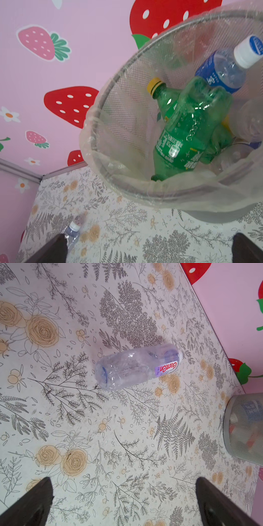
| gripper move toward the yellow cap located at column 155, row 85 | 1.4 centimetres to the right, 4.6 centimetres up and 24.4 centimetres forward |
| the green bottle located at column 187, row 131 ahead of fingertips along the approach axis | 12.5 centimetres |
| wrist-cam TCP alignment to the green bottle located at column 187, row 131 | 4.8 centimetres to the right and 1.3 centimetres up |
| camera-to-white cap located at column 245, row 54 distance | 20.7 centimetres |
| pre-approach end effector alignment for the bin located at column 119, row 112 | 5.0 centimetres to the left and 0.2 centimetres up |
